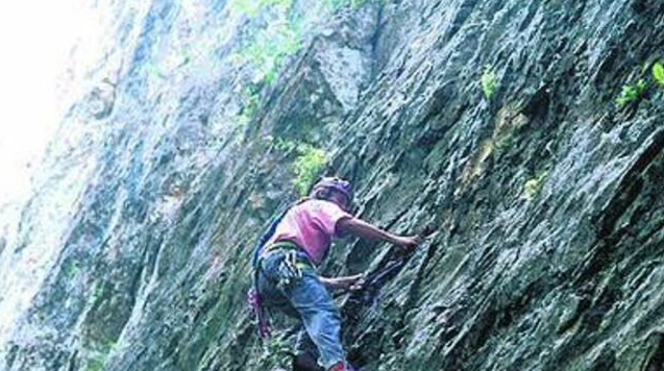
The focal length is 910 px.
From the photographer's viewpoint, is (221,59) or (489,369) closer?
(489,369)

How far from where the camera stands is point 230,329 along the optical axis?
10.1 meters

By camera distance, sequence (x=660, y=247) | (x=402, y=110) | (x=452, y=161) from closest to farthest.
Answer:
(x=660, y=247) → (x=452, y=161) → (x=402, y=110)

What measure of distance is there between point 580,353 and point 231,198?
7.92 metres

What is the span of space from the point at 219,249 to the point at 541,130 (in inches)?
234

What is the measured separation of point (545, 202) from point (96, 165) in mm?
15522

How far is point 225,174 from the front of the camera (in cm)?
1319

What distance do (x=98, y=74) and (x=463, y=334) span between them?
66.1ft

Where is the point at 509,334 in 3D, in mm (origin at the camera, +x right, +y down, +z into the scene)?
(1093, 916, 5585)

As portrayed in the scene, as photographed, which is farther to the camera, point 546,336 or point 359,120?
point 359,120

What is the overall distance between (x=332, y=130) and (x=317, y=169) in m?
1.06

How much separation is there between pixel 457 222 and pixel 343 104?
5.23m

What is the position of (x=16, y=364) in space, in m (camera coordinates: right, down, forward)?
(-5.81, 3.29, 16.69)

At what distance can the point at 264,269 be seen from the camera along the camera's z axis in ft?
25.3

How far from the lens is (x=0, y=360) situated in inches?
699

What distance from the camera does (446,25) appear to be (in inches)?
394

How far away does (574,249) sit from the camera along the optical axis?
5.44 m

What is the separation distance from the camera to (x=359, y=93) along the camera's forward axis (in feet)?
39.9

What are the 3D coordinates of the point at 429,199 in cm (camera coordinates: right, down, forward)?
(85, 12, 789)

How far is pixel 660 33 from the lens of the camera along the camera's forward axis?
597 cm

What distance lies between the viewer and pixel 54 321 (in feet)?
54.4

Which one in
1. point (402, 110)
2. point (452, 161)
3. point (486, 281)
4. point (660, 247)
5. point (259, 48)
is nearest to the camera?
point (660, 247)

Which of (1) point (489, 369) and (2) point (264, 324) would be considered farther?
(2) point (264, 324)
